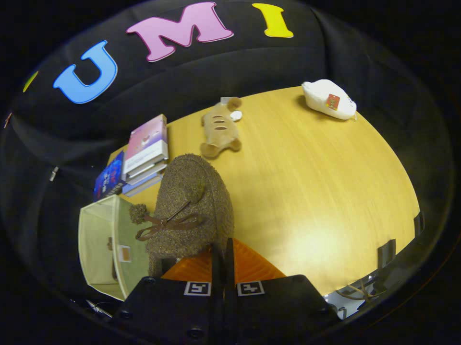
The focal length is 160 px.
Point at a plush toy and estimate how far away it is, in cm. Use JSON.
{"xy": [220, 129], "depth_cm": 42.0}
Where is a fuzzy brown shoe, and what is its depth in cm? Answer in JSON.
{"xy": [190, 211], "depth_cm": 13.3}
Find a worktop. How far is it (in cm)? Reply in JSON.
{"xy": [313, 191], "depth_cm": 31.8}
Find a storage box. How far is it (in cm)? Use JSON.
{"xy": [103, 248], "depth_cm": 31.5}
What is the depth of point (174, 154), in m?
0.521
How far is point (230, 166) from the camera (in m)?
0.422
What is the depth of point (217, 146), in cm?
41.3
